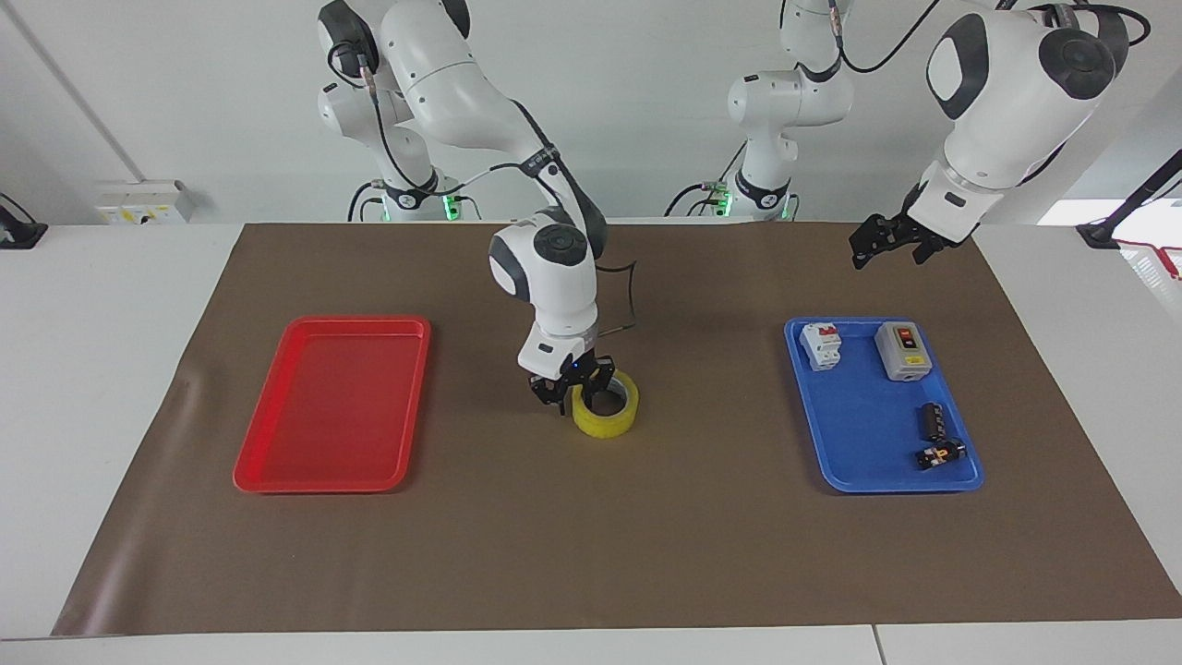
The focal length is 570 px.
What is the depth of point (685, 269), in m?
1.175
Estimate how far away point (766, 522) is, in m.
0.874
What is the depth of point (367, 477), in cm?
89.4
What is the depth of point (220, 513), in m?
0.861
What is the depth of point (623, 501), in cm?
88.6
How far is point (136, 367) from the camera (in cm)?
101.0
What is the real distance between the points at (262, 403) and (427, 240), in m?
0.455
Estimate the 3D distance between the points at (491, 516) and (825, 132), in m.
1.615
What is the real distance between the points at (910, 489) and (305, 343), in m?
1.063
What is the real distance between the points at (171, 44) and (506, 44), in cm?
88.3
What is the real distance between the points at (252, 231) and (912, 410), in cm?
134.9
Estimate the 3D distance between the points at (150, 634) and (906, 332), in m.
1.259
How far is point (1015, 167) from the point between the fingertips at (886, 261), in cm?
24.7
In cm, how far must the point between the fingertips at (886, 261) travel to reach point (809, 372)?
27.0
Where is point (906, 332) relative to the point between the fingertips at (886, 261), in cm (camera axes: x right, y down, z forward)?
14.4, 10.0, 20.7
